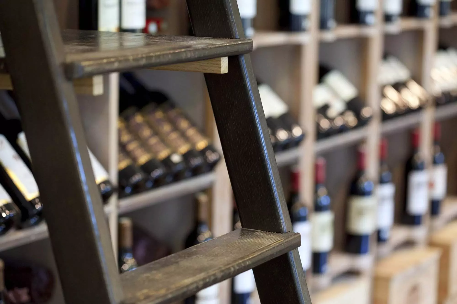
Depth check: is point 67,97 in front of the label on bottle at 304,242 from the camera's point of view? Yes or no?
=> yes
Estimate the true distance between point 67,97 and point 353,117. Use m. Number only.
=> 1.36
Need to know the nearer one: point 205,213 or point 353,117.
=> point 205,213
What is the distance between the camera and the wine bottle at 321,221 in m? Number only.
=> 2.54
